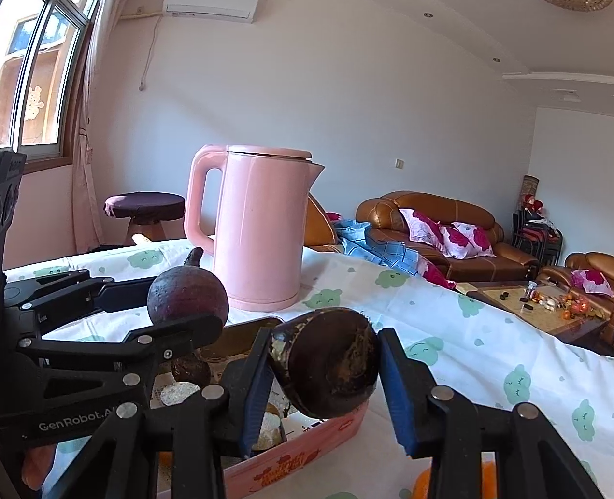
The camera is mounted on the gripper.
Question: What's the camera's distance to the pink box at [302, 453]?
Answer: 0.18 m.

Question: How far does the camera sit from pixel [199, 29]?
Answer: 1.85 m.

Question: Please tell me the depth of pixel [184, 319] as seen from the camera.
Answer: 0.14 m.

